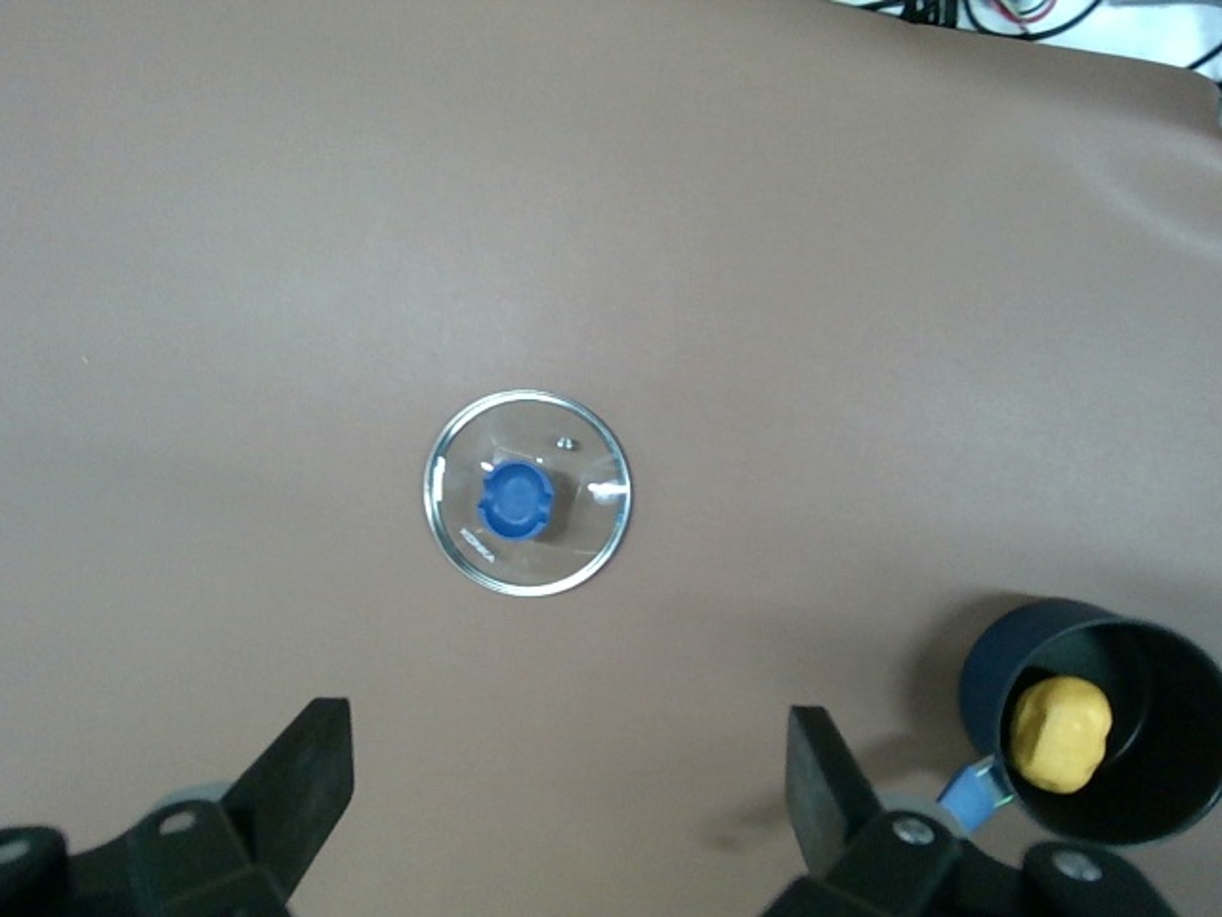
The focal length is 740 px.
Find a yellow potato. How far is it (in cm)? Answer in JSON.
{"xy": [1062, 715], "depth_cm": 53.4}
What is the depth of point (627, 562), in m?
0.62
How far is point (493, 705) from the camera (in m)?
0.62
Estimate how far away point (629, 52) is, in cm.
59.8
